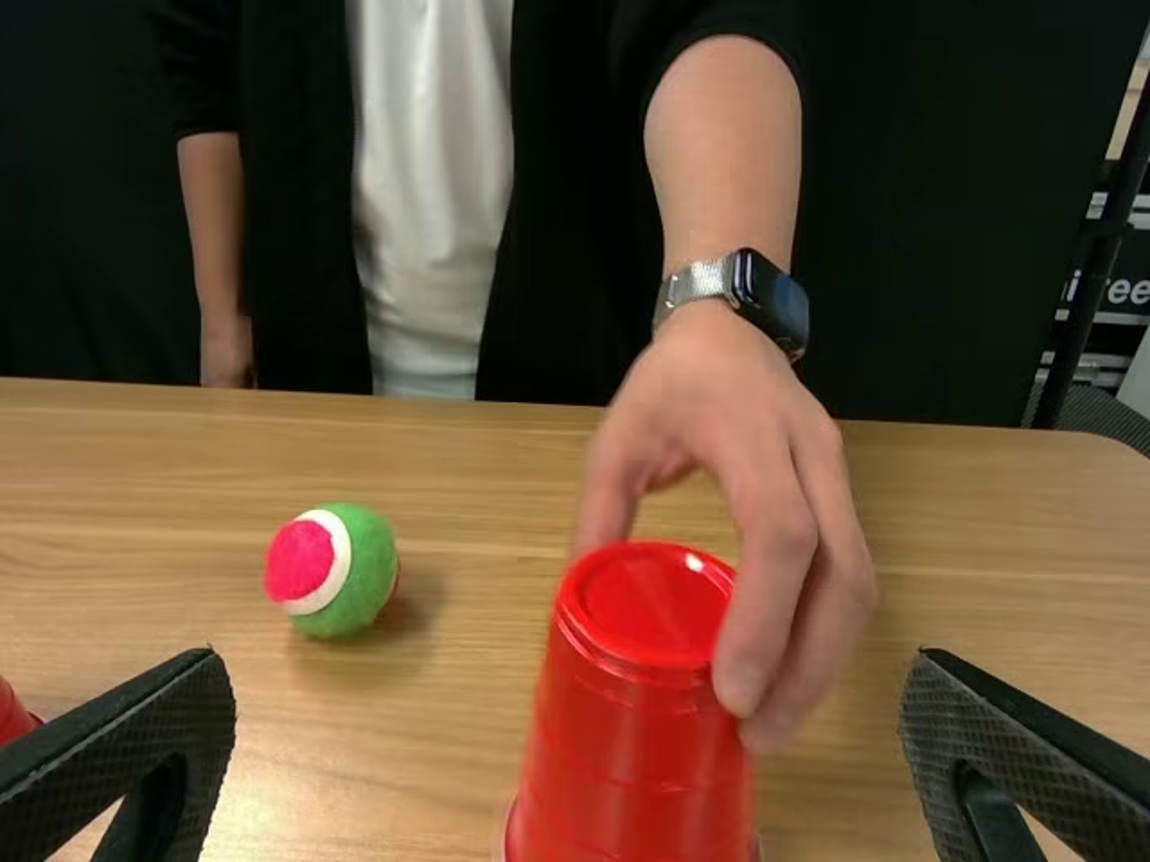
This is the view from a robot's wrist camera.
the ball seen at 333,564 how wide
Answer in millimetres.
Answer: 62 mm
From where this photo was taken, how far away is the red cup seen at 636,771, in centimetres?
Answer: 18.3 cm
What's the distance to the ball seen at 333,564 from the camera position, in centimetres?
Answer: 32.6 cm
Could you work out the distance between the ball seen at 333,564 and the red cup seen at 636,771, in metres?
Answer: 0.193 m
